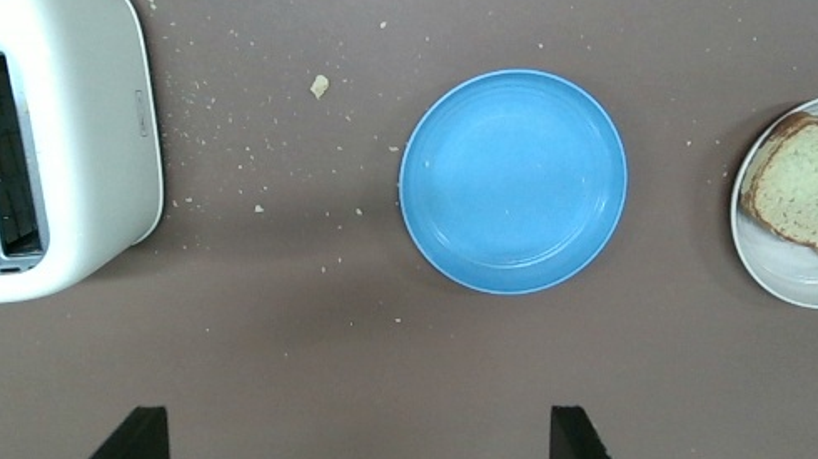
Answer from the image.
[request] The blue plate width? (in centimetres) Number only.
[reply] 19.9
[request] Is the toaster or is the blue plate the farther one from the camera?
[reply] blue plate
